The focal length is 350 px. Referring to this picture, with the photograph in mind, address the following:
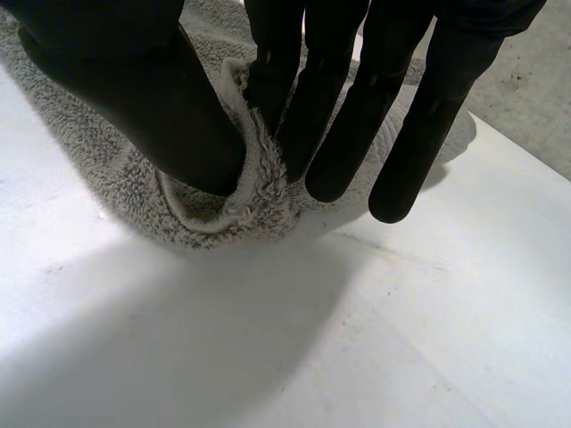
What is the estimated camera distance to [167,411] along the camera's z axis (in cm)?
10.6

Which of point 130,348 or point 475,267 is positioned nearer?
point 130,348

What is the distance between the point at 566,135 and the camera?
20.87 inches

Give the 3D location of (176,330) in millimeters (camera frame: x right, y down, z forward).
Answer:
(-38, 42, 124)

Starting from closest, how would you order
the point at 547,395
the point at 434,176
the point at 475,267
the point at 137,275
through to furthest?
the point at 137,275, the point at 547,395, the point at 475,267, the point at 434,176

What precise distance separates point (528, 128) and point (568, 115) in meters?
0.051

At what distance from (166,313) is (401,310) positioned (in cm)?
11.6

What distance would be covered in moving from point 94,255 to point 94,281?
12 mm

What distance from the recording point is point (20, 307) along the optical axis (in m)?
0.112

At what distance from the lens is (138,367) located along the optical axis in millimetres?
111

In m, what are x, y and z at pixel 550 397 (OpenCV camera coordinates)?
(0.137, 0.095, 0.179)

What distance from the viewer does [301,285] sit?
16.3 centimetres

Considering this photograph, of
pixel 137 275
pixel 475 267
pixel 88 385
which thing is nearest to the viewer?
pixel 88 385

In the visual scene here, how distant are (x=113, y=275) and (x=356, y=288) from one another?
0.111 metres

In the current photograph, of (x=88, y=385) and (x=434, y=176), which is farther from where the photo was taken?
(x=434, y=176)

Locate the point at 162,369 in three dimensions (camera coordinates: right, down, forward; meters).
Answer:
(-0.039, 0.052, 0.113)

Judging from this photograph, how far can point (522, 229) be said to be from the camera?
315 mm

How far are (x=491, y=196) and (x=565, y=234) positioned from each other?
92 mm

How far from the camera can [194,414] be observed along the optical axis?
10.8 cm

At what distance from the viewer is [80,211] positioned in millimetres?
144

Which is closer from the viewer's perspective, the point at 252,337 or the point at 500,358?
the point at 252,337

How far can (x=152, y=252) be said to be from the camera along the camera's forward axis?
14.2 centimetres

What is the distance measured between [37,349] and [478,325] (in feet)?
0.675
